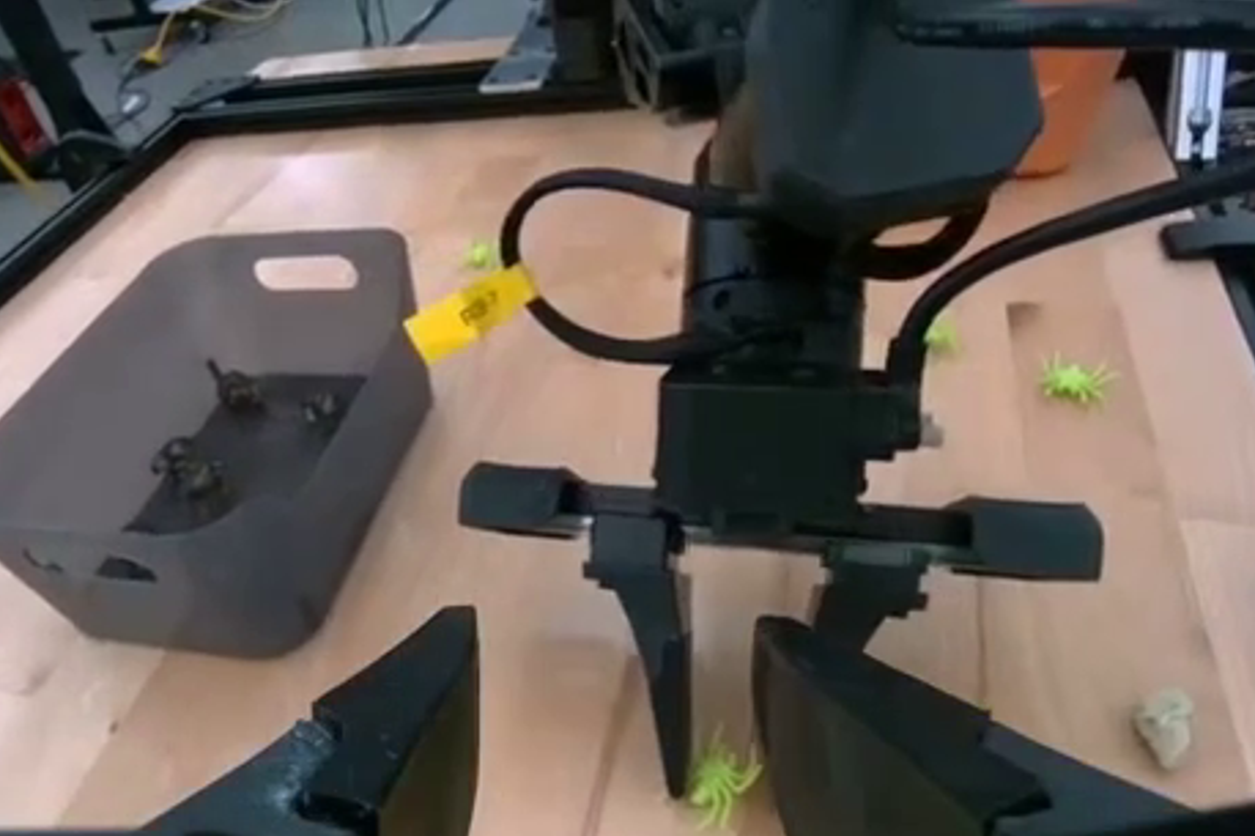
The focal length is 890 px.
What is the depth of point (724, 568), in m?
0.338
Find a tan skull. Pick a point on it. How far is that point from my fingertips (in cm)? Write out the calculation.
Where the fingertips would meet: pixel (602, 656), depth ≈ 11.0 cm
Tan skull: pixel (1165, 724), depth ≈ 25.6 cm
Forward = object depth − fingertip depth = 25.6 − 11.0 = 14.6 cm
Right of the fingertips ≈ 17.8 cm
Down from the fingertips ≈ 4.6 cm
Distance = √(forward² + right² + down²) = √(14.6² + 17.8² + 4.6²) = 23.5 cm
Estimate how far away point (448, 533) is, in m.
0.383
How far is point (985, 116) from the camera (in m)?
0.173
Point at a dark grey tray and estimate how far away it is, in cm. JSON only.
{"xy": [184, 434], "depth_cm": 45.7}
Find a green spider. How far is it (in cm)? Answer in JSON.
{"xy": [724, 782], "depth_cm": 27.4}
